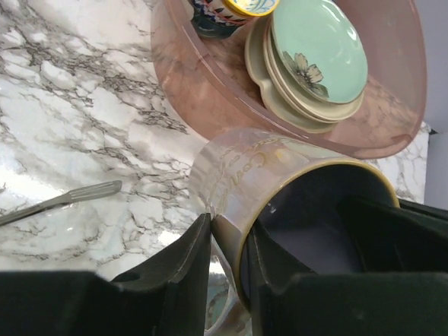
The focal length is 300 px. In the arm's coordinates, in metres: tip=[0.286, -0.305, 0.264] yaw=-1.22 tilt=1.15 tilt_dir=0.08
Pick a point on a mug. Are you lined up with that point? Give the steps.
Mug: at (283, 182)
Going straight down, the gripper lands at: (130, 237)
Gap right in the picture: about 0.002 m
Gap up in the picture: about 0.013 m
Picture right, in the arm's axes = (cos(yaw), sin(yaw)) = (cos(-1.22), sin(-1.22)) = (0.344, -0.939)
Picture up, in the arm's axes = (-sin(yaw), cos(yaw)) = (0.939, 0.344)
Move = gap right * picture right + gap up * picture up = 0.002 * (0.344, -0.939) + 0.013 * (0.939, 0.344) = (0.013, 0.003) m
Goal = tip + move = (0.286, -0.305) + (0.013, 0.003) = (0.299, -0.302) m
Distance to move = sqrt(0.013^2 + 0.003^2) = 0.013 m
Lined up (within 0.02 m)? 0.013 < 0.02, so yes
